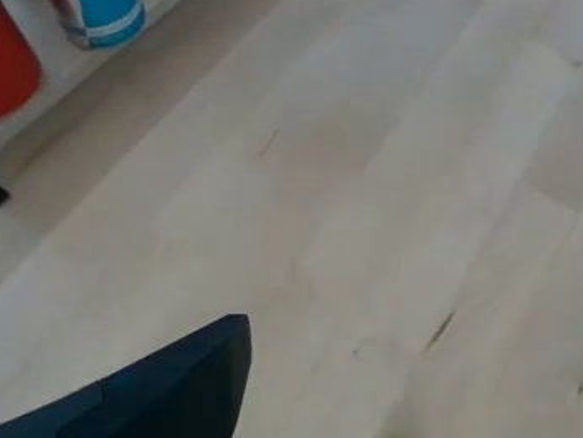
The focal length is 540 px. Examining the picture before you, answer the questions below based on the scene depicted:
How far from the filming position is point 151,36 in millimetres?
438

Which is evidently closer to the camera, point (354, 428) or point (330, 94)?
point (354, 428)

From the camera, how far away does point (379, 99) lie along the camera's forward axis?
0.397 m

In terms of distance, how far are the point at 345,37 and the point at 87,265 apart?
0.249 metres

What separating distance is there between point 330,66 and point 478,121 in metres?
0.118

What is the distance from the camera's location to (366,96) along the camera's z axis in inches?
15.71

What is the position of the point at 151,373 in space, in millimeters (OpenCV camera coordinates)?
(-20, 22, 81)

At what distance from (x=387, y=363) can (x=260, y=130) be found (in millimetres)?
184

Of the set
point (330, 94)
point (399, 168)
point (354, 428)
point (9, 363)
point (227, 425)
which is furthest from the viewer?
point (330, 94)

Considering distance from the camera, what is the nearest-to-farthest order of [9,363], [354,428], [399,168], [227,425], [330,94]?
[227,425] < [354,428] < [9,363] < [399,168] < [330,94]

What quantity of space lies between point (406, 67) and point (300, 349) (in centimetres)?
22.8

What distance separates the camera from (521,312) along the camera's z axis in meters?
0.315

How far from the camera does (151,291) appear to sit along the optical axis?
0.342m

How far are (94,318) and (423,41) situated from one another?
30.6 centimetres

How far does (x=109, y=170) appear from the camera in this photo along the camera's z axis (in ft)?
1.261

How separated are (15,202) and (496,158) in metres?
0.319

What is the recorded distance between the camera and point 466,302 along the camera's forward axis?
32.2 cm

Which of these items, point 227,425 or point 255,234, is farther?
point 255,234

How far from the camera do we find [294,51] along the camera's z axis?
424 millimetres

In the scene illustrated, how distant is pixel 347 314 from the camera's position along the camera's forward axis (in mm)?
325

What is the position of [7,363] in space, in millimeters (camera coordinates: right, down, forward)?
(-157, 81, 329)

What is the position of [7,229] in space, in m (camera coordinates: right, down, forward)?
(-0.174, 0.007, 0.369)
